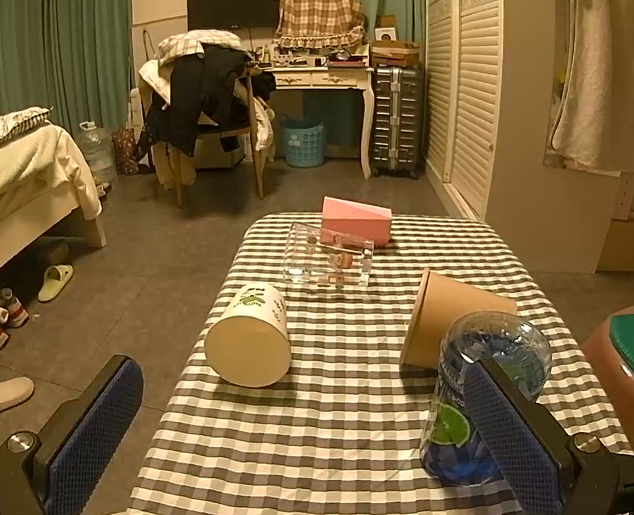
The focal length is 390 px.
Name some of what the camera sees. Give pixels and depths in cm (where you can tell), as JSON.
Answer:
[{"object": "pink box", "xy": [357, 220], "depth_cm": 52.5}, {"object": "checked table", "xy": [318, 479], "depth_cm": 24.1}, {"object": "brown paper cup", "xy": [446, 317]}, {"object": "white leaf-print cup", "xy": [250, 335], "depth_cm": 30.2}, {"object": "clear glass", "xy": [326, 255]}, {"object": "blue clear plastic cup", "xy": [450, 424]}]

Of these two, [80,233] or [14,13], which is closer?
[80,233]

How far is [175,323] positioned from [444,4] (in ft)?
7.090

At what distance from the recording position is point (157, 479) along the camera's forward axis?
0.230m

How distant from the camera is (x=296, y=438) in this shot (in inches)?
10.75

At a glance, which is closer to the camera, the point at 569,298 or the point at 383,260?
the point at 383,260

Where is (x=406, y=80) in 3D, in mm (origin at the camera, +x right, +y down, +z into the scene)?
(554, -1075, 2169)

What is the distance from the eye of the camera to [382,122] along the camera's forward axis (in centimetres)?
231.6

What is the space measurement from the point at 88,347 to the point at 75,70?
9.808ft

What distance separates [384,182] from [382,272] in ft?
6.627

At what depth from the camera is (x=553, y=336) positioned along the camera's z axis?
359 millimetres

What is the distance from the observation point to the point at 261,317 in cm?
30.2

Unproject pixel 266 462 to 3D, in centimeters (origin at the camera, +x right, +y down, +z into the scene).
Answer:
(-3.6, 14.8, 25.3)

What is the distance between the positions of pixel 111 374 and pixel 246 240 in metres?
0.492

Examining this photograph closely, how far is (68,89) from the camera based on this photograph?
2.824 metres

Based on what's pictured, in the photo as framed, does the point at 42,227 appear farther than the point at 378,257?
Yes

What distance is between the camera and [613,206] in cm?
126.7

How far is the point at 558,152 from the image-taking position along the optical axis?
1.189 meters
